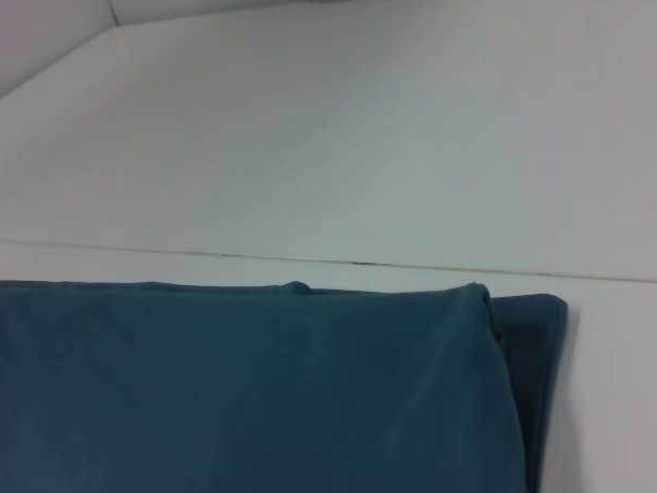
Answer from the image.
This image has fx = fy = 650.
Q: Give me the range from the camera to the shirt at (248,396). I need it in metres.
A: The shirt at (248,396) sits about 0.362 metres away.
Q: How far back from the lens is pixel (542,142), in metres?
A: 0.508 metres or so.
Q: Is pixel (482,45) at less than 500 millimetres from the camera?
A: nope
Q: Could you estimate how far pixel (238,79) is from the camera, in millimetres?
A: I'd estimate 796 millimetres.
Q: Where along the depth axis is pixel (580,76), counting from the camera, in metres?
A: 0.583 metres.
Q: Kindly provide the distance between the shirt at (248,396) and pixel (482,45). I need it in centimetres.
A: They're about 49.2 centimetres apart.
